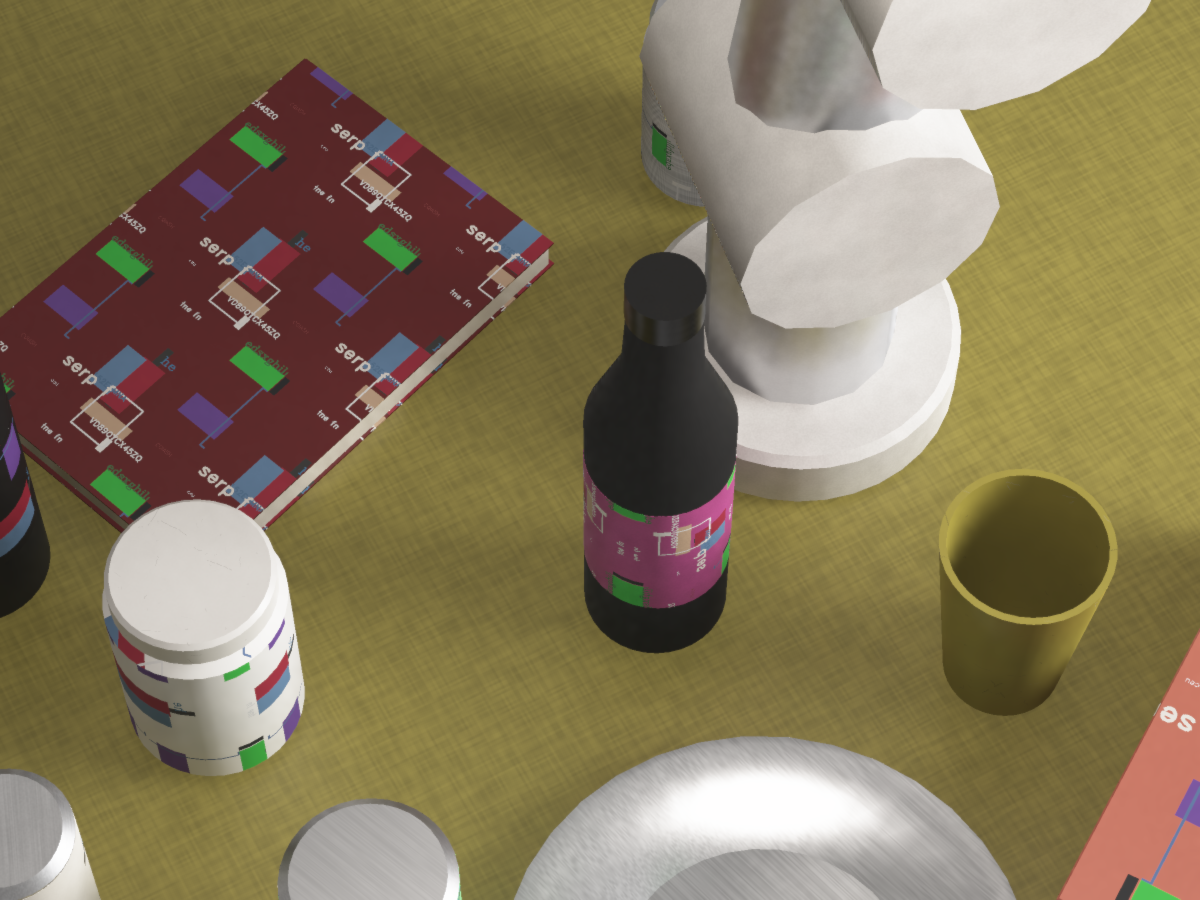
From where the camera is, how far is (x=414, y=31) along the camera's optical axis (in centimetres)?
156.8

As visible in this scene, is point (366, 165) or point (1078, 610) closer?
point (1078, 610)

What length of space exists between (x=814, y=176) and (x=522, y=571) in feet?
0.829

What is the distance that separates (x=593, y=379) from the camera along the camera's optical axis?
1.471 metres

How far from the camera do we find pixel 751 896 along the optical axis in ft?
4.402

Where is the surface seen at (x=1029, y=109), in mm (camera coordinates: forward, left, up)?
(1546, -197, 156)

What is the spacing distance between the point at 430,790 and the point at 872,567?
0.211m

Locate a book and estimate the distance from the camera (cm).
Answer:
[259,309], 146.9 cm

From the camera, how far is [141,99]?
154.8 centimetres

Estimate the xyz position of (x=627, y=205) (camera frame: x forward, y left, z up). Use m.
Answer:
(1.518, -0.012, 0.110)

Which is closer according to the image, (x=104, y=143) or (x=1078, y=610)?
(x=1078, y=610)

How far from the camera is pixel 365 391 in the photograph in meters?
1.447

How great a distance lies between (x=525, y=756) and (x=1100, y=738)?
236mm

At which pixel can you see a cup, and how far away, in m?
[1019, 571], 1.382 m

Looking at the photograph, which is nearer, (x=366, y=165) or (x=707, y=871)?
(x=707, y=871)

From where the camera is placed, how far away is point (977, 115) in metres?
1.544

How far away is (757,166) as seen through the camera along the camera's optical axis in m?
1.271

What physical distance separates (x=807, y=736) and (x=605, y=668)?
0.089 meters

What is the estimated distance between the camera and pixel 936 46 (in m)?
1.127
